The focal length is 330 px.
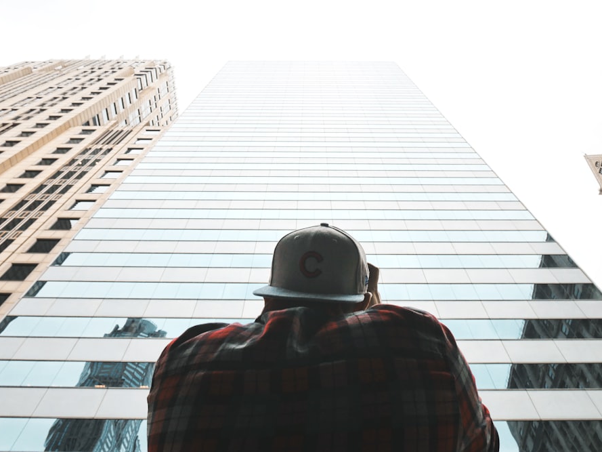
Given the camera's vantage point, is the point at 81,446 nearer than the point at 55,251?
Yes

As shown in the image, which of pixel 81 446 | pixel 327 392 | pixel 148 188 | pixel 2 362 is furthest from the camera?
pixel 148 188

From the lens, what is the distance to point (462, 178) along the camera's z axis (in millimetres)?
25085

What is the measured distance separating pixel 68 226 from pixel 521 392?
2614cm

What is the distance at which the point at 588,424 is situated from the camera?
37.2 ft

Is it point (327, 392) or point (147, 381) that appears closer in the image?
point (327, 392)

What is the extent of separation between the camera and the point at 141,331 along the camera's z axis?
1460 cm

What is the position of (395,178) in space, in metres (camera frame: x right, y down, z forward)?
(7.22, -3.62, 25.28)

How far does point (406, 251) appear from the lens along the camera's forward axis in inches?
727

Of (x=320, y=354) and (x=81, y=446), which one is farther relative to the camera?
(x=81, y=446)

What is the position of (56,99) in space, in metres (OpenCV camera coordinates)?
(-30.77, -15.98, 43.26)

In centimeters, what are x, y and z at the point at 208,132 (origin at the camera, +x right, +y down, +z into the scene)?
(-880, -892, 3222)

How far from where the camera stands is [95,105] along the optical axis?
41617 mm

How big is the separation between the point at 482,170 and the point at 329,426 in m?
28.8

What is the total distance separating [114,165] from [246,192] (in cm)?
1305

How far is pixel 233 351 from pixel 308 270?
2.64 ft

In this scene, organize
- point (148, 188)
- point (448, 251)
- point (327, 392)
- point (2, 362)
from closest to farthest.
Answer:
point (327, 392) < point (2, 362) < point (448, 251) < point (148, 188)

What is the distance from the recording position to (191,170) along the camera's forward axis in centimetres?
2631

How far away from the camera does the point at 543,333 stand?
13995 millimetres

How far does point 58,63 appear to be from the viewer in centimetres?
6733

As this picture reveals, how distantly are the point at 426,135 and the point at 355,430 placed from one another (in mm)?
33666

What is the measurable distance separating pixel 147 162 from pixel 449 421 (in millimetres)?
29230

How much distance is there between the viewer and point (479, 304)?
15.4 meters
